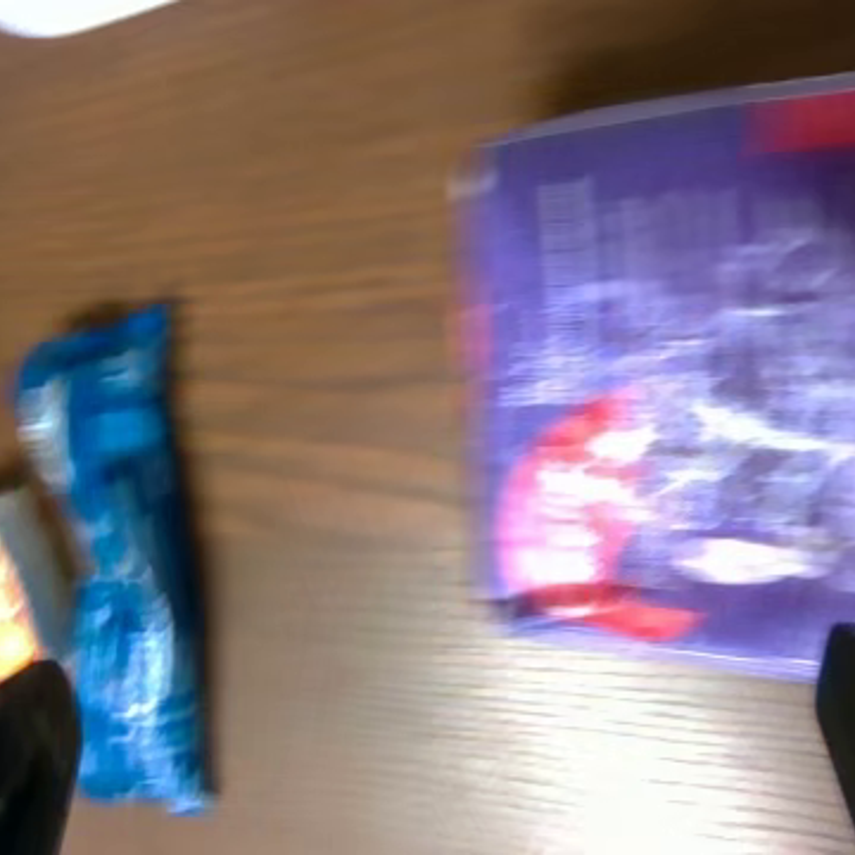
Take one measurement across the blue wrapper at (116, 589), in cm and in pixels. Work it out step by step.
Actual span ≈ 17.5 cm
Endpoints: (89, 331), (138, 798)
Span in the image = √((138 - 89)² + (798 - 331)²) = 470 px
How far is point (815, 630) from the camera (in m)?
0.165
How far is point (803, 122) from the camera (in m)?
0.149
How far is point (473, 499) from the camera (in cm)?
24.7
